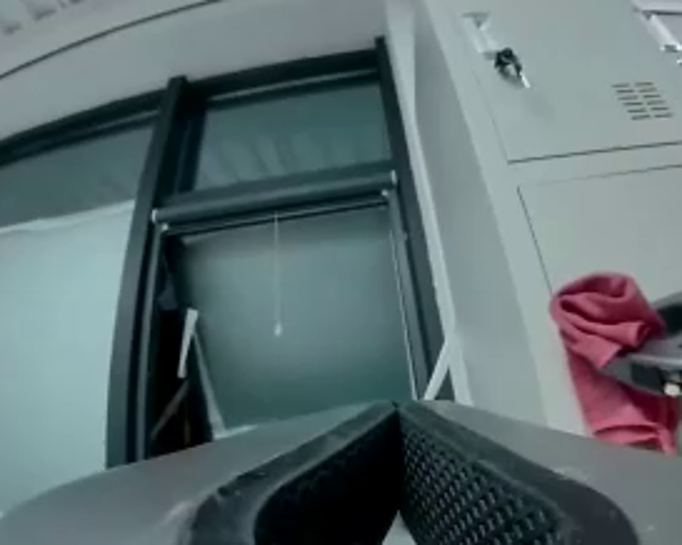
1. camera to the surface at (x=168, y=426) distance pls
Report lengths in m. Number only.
1.180
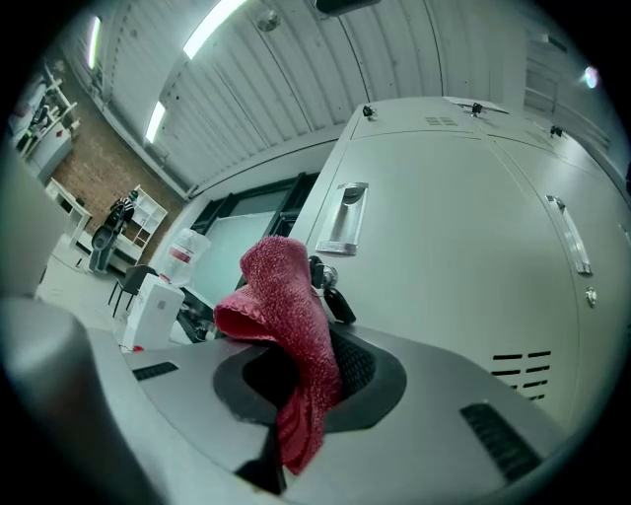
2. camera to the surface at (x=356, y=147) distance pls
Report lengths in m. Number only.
0.246
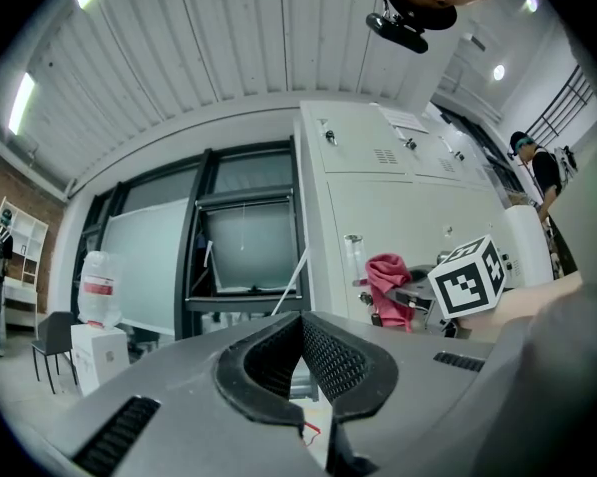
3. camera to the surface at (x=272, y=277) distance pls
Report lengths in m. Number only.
1.241
